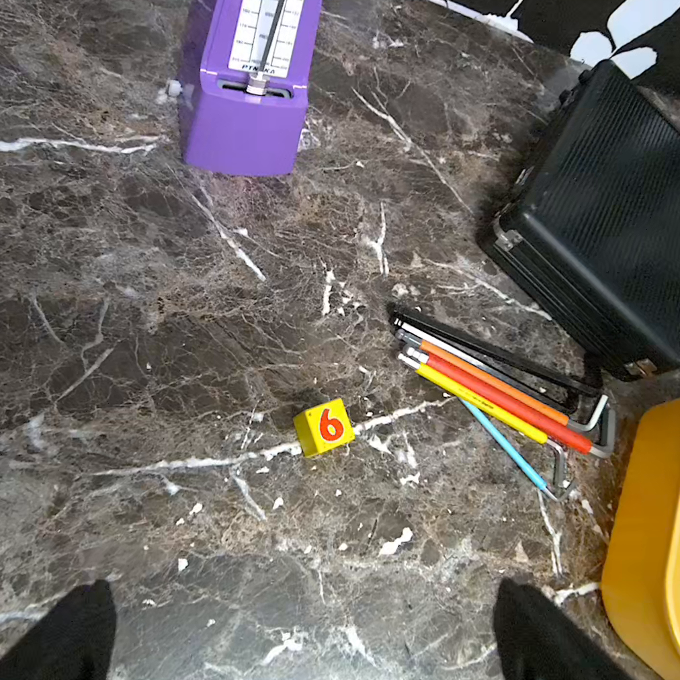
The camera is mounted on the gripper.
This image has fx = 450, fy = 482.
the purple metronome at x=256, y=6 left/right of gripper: Left
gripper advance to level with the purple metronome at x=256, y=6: 27.2 centimetres
